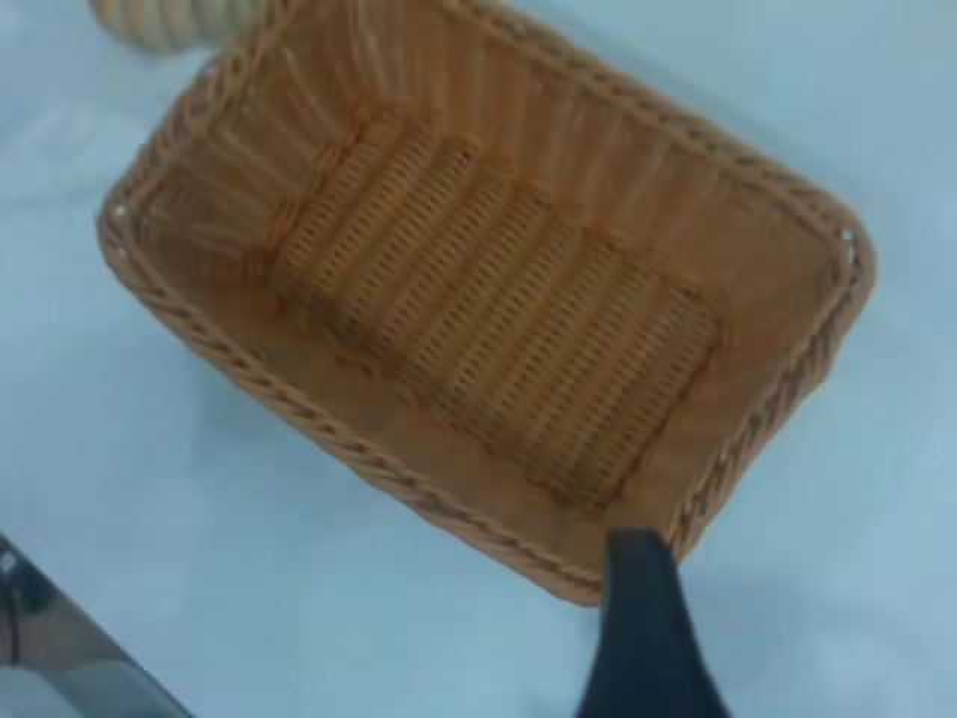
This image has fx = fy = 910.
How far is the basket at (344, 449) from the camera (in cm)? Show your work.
Physical span: about 29.1 cm
Edge pixels: (185, 91), (766, 440)
Span in pixels = sqrt((766 - 185)^2 + (440 - 91)^2) = 678 px
Distance from the camera = focal length * physical span / span in pixels = 910 * 29.1 / 678 = 39.1 cm
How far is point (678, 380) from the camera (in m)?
0.443
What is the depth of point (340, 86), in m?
0.473
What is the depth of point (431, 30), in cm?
44.2
